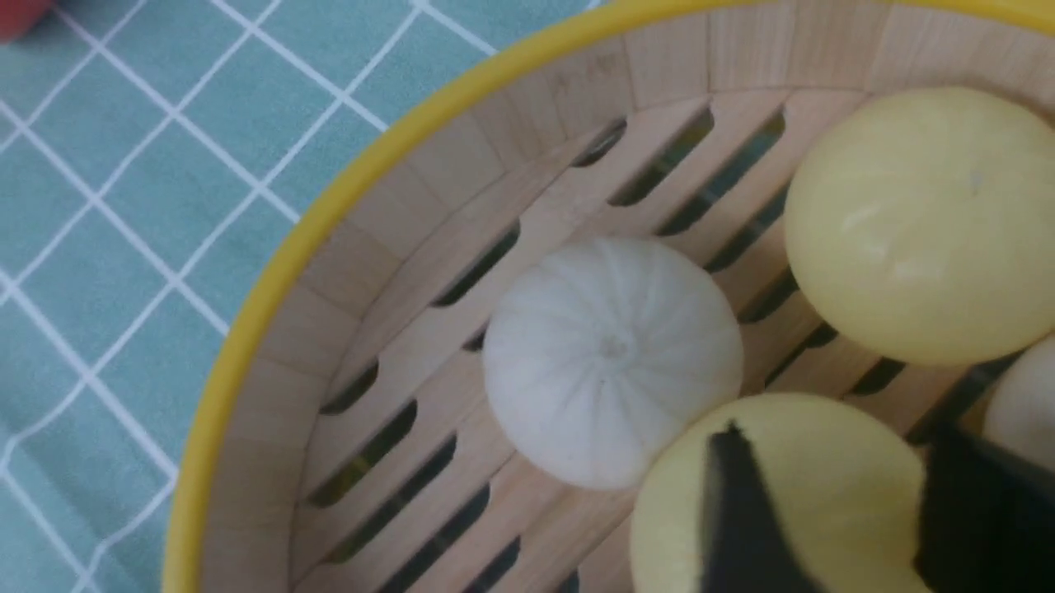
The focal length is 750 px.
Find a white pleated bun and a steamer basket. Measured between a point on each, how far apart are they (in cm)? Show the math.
White pleated bun: pixel (610, 354), depth ≈ 14.1 cm
Steamer basket: pixel (248, 313), depth ≈ 15.3 cm
Difference across the image ≈ 7.3 cm
Depth difference = 15.3 - 14.1 = 1.2 cm
Distance = √(difference across the image² + depth difference²) = √(7.3² + 1.2²) = 7.4 cm
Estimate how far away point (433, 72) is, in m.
0.23
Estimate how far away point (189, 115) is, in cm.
25.1
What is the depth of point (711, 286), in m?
0.15
